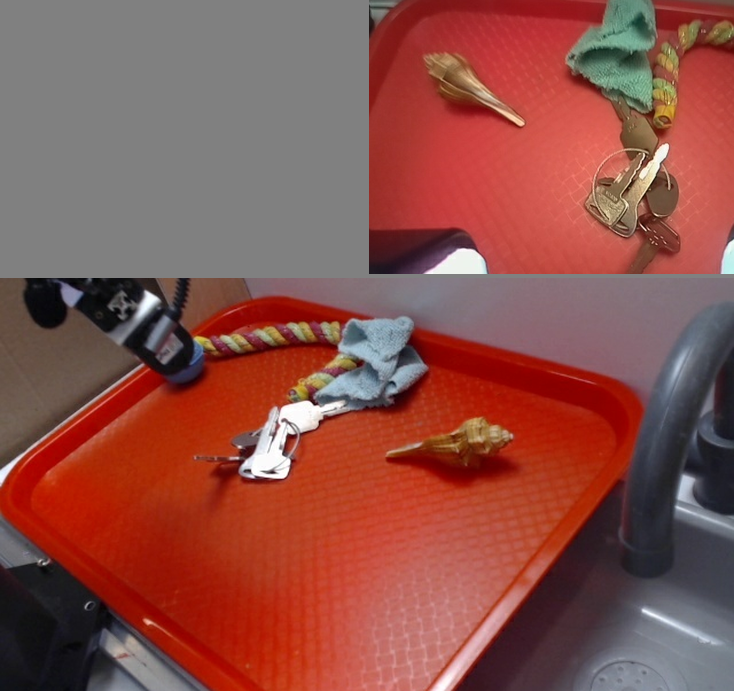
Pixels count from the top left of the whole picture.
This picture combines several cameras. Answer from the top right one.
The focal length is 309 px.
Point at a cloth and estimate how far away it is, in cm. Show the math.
Pixel: (618, 49)
Endpoints: (603, 92), (654, 16)
Size in pixels = sqrt((654 - 603)**2 + (92 - 16)**2) = 92 px
Real size ~ 6.0 cm
Distance = focal length * real size / size in pixels = 309 * 6.0 / 92 = 20.2 cm
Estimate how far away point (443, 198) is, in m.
0.202
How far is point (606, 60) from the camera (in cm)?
21.0
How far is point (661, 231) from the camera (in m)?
0.181
